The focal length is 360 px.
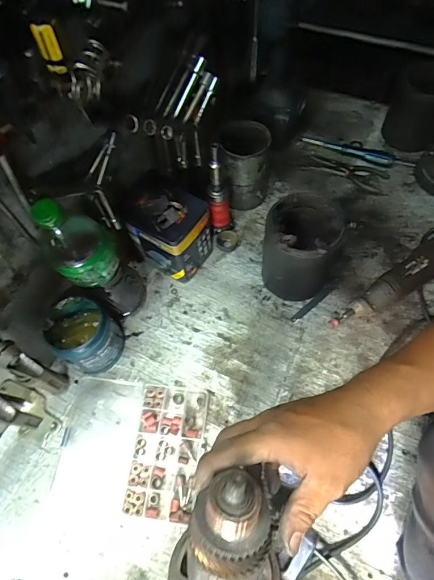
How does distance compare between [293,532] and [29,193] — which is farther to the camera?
[29,193]

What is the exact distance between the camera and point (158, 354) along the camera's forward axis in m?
0.59

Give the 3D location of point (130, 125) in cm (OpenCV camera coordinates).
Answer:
(-10.4, -19.6, 43.5)

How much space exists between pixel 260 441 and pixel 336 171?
634mm

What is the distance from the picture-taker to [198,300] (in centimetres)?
63.2

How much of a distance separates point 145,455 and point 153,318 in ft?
0.70

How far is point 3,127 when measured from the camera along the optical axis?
12.65 inches

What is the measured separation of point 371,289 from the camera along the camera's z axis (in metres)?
0.59

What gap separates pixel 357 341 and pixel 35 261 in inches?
19.26

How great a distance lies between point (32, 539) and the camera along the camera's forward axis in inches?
19.01

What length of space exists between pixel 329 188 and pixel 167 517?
2.134 ft

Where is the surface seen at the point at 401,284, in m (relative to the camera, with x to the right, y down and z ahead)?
(0.298, -0.010, 0.588)

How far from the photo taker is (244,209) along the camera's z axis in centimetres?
72.1

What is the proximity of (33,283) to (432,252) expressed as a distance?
616 mm

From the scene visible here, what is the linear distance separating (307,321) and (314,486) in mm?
335

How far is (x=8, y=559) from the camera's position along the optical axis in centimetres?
47.5

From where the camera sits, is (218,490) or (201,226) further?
(201,226)

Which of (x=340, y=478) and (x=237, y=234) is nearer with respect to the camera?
(x=340, y=478)

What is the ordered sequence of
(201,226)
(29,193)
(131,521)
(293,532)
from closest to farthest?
(293,532), (29,193), (131,521), (201,226)

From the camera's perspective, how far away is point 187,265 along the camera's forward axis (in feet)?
2.00

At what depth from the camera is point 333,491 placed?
0.969 feet

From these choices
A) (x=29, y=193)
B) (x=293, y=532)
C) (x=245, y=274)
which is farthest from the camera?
(x=245, y=274)

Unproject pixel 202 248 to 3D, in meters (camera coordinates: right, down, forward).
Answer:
(-0.025, -0.071, 0.621)
